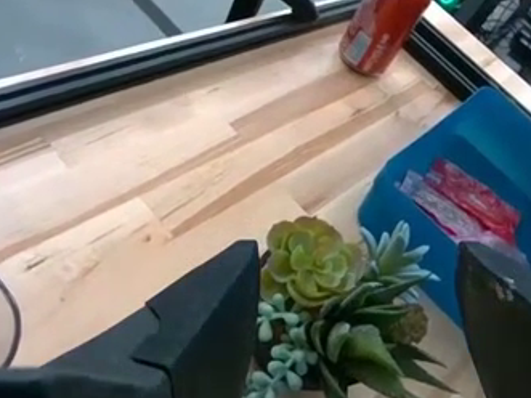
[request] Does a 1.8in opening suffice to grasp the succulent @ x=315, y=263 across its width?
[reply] No.
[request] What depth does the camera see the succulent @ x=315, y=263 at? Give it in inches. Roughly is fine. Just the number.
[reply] 13
